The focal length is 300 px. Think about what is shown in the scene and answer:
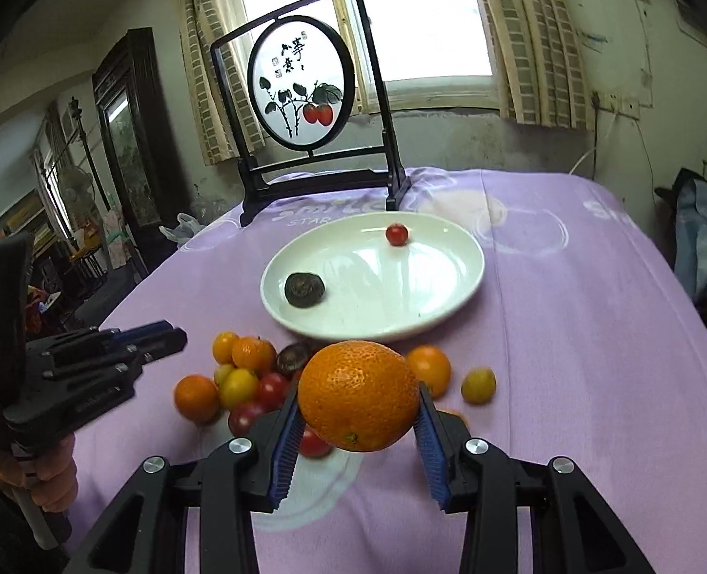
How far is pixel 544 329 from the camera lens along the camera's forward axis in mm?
238

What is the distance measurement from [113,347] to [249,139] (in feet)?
4.15

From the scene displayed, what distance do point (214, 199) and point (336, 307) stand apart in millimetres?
1560

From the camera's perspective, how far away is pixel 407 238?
39.8cm

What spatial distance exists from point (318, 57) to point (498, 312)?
50.1 centimetres

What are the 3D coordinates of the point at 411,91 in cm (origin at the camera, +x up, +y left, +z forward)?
(76.0, -21.4, 96.9)

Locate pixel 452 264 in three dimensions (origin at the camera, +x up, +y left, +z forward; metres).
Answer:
(0.028, -0.117, 0.343)

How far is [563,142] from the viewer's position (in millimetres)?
813

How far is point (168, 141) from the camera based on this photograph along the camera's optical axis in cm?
132.8

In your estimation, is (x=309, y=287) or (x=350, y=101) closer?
(x=309, y=287)

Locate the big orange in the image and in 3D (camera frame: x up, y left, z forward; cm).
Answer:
(196, 398), at (-9.3, 13.6, 22.1)

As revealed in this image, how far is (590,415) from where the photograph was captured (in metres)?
0.16

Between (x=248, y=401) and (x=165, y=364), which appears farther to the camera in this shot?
(x=165, y=364)

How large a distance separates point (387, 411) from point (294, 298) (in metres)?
0.25

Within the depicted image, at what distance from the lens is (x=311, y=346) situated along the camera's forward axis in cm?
26.9

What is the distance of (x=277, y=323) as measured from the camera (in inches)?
13.01

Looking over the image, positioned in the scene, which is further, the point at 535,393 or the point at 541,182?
the point at 541,182

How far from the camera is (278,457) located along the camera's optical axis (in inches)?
2.76
